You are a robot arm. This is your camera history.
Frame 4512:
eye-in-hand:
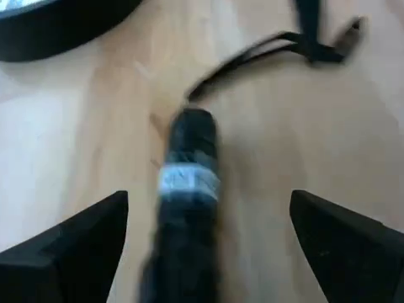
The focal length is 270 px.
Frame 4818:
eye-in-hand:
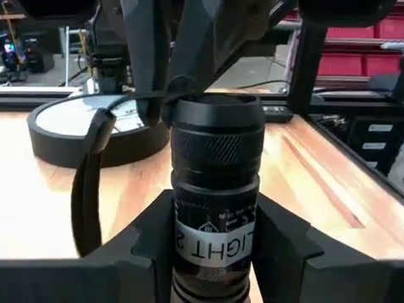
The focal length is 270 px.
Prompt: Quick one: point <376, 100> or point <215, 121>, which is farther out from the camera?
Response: Point <376, 100>

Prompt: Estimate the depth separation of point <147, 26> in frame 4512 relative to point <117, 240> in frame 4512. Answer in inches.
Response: 5.7 in

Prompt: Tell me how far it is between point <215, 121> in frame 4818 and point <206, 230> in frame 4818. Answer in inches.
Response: 1.2 in

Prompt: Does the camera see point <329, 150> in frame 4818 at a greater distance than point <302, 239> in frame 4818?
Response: Yes

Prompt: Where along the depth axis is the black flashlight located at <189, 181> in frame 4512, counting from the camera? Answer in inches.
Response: 4.8 in

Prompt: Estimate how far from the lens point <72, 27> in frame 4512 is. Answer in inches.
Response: 8.6 in

